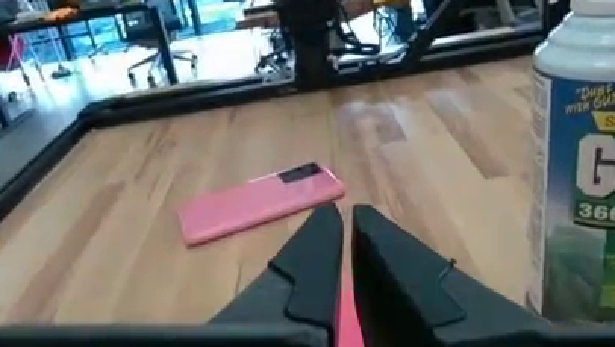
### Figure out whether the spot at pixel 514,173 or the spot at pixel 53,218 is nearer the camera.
spot at pixel 514,173

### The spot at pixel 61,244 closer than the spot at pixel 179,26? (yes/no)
yes

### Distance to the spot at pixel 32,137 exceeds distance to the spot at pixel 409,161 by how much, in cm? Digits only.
324.3

